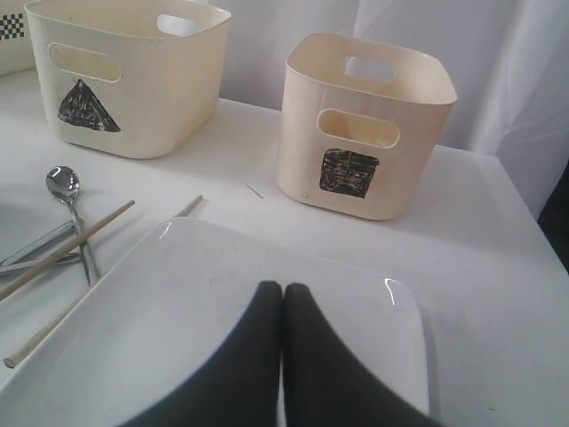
Query: Let me know the depth of the plate near x=179, y=294. Use mm.
Result: 345
Query: Tell me if point x=69, y=102 is nearer to the camera than 800 millimetres. True or false?
Result: true
Query: Tell me the distance from the viewpoint to point x=423, y=88. Use mm.
Result: 567
